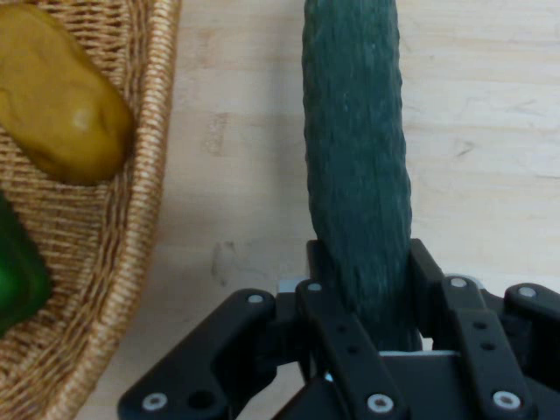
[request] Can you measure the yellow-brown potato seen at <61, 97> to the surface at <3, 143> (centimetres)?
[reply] 8.3 cm
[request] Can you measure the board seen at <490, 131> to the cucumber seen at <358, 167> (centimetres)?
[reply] 12.3 cm
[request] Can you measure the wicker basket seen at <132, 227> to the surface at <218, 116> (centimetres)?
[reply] 10.9 cm
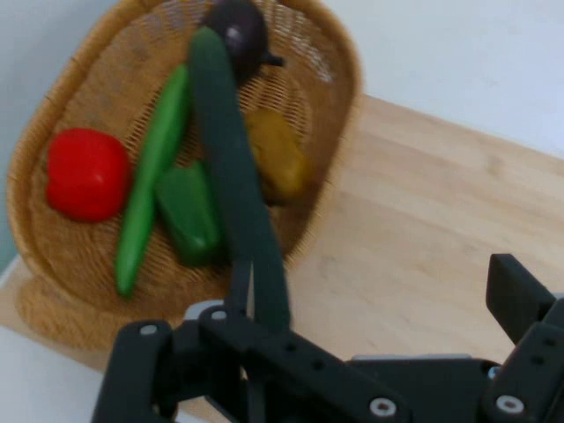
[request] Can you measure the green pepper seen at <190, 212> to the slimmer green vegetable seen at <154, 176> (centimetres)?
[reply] 7.6 cm
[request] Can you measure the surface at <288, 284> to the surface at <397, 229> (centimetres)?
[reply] 11.6 cm
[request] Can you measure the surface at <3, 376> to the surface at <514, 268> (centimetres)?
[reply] 41.9 cm
